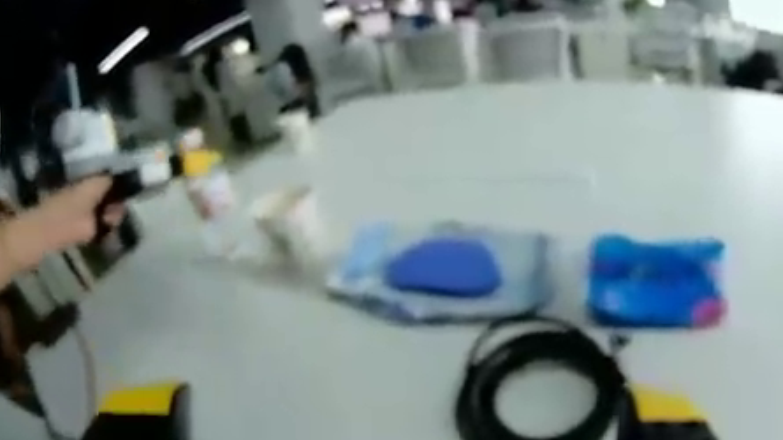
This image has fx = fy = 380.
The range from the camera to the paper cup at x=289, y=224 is 37.4 centimeters.
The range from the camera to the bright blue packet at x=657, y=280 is 25.2 centimeters.
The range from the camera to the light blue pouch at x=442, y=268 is 34.3 centimeters.
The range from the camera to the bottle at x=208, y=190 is 42.5 centimeters.
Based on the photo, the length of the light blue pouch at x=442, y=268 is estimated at 20.4 centimeters.
